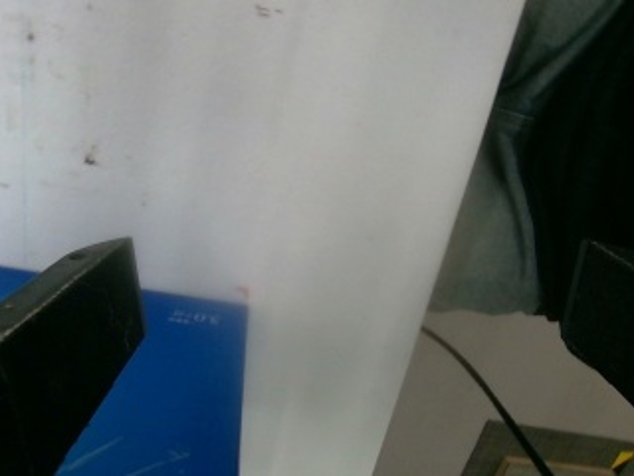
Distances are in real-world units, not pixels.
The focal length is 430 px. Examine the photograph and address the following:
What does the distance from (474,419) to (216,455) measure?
1.152 m

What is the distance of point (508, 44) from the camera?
0.283 m

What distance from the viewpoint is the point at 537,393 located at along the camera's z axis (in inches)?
45.63

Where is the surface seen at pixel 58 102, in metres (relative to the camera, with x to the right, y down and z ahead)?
(-0.160, -0.084, 0.262)

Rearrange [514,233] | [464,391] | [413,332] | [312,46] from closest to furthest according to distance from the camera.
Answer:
[312,46] < [413,332] < [514,233] < [464,391]

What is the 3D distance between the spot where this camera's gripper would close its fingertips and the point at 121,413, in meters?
0.157

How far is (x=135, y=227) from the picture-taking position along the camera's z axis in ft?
0.963

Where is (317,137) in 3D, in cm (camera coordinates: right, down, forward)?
(0.0, -6.7, 28.9)

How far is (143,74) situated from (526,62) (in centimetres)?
32.9

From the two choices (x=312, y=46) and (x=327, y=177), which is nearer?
(x=312, y=46)

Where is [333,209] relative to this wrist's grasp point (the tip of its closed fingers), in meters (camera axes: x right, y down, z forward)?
(0.004, -0.028, 0.193)

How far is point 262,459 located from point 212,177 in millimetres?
250

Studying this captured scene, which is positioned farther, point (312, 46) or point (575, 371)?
point (575, 371)

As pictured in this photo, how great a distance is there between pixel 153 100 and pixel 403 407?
1.069m

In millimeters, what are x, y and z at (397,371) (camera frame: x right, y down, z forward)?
(67, 112, 360)

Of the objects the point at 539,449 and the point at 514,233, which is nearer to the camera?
the point at 514,233

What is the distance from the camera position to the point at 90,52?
0.838ft

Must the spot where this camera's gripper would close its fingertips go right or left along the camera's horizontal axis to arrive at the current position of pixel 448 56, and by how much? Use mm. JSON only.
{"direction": "right", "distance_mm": 78}

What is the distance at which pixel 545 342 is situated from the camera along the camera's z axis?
3.627ft

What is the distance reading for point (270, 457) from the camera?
37.4 cm

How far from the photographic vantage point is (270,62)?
270mm

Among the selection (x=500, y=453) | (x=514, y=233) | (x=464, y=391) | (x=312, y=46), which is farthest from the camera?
(x=500, y=453)

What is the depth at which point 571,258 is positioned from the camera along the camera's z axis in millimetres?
394

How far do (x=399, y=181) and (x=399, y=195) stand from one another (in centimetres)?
1.0

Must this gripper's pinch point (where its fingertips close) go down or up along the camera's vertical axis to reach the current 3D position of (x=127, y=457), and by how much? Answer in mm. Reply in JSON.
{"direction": "down", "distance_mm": 89}

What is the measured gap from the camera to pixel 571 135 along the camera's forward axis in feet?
1.211

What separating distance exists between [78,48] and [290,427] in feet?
1.052
